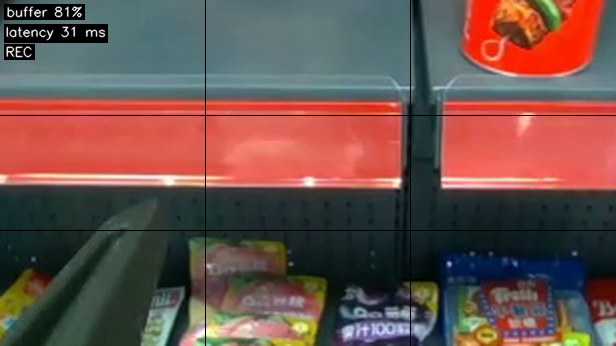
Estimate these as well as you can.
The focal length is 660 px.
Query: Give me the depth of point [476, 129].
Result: Depth: 29.5 centimeters.
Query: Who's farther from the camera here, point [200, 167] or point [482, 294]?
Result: That would be point [482, 294].
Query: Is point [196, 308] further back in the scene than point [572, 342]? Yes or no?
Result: Yes
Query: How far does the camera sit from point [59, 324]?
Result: About 9.4 centimeters from the camera.
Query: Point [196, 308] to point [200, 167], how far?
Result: About 44.9 centimeters, straight-line.
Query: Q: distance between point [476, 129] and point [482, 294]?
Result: 42.8 centimeters
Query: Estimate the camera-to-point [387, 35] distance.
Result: Somewhere near 35.6 centimeters.
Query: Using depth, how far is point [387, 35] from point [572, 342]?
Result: Best guess: 42.7 centimeters.
